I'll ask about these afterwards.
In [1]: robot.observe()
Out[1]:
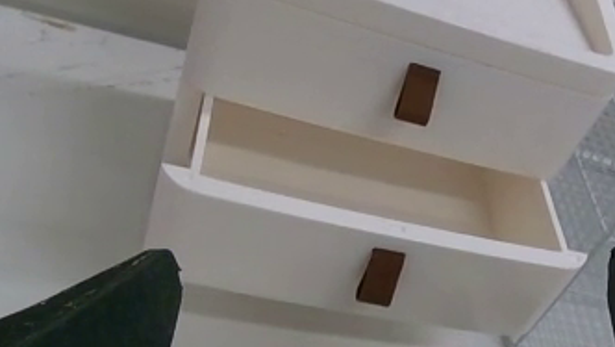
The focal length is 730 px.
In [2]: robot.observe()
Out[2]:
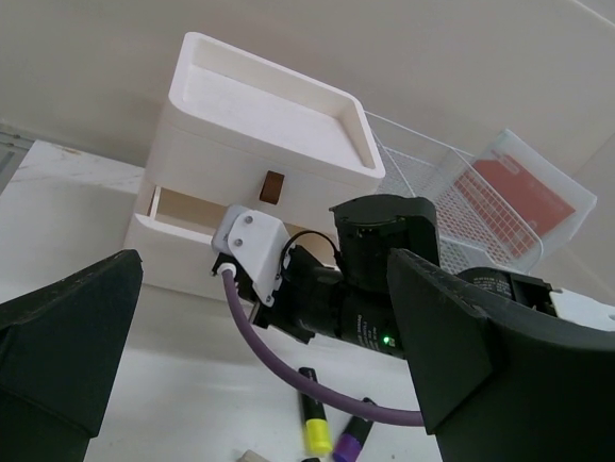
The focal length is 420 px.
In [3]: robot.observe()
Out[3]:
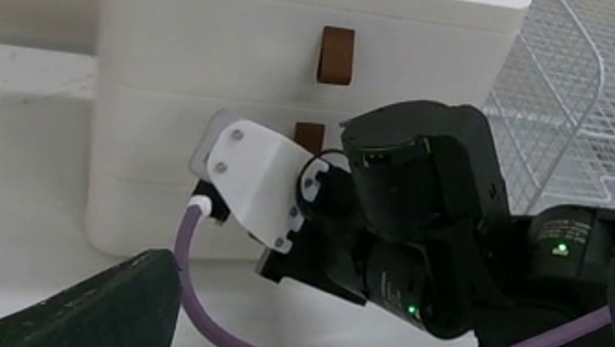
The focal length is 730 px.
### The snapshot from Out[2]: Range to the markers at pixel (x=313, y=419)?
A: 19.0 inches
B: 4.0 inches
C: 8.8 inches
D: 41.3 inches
A

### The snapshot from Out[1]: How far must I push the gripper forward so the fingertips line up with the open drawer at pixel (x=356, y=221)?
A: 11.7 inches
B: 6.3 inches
B

